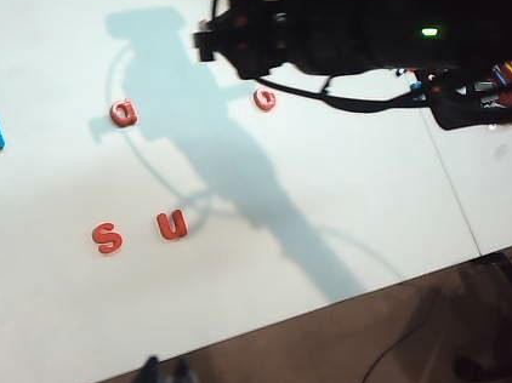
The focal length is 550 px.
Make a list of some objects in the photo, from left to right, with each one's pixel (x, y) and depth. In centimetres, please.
- red plastic letter: [108, 240]; 43.8 cm
- red plastic letter: [123, 113]; 48.8 cm
- red plastic letter: [180, 229]; 47.1 cm
- red plastic letter: [266, 99]; 57.5 cm

